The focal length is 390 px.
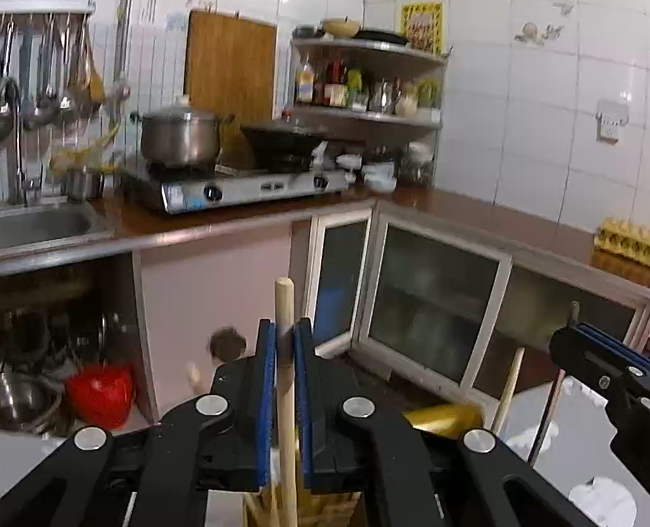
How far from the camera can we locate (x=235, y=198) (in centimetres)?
104.5

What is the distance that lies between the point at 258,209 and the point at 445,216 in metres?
0.644

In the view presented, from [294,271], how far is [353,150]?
943mm

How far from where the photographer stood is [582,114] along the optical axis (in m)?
1.286

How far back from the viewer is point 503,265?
1144mm

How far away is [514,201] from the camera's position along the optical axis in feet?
5.268

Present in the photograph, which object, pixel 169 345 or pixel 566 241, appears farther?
pixel 566 241

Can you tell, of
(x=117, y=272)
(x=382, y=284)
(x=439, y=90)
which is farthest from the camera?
(x=439, y=90)

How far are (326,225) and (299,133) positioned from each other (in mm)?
322

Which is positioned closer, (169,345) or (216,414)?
(216,414)

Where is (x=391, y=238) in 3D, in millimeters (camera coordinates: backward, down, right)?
(-1444, -91, 249)

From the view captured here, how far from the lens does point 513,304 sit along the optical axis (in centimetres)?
118.3

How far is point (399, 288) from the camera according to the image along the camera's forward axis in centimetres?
148.9

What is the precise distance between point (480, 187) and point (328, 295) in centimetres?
89.6

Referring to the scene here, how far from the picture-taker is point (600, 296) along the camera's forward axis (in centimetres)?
94.1

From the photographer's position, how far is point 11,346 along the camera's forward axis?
965 millimetres

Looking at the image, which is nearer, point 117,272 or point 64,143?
point 117,272

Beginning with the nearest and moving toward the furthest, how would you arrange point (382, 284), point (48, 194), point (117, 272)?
1. point (117, 272)
2. point (48, 194)
3. point (382, 284)

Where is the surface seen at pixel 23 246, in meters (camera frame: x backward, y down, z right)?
(-0.641, -0.024, -0.631)

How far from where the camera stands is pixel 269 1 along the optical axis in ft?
4.675

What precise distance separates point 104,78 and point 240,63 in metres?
0.572

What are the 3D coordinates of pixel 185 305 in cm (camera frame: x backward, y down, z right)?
(-101.7, 11.9, -37.9)

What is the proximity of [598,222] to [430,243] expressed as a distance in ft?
2.642
